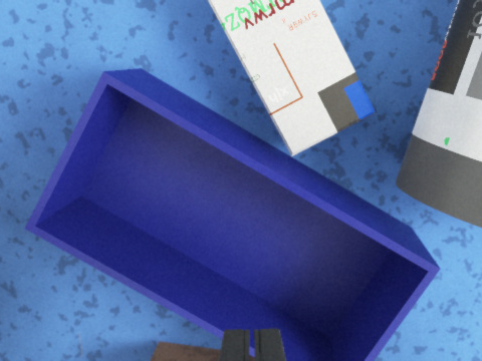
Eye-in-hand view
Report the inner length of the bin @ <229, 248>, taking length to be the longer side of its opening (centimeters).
9.9 centimetres.
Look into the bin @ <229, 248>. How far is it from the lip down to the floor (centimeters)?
3.4 centimetres.
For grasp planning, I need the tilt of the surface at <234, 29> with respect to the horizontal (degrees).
1 degree.
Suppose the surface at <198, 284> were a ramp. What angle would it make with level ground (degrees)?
90 degrees.
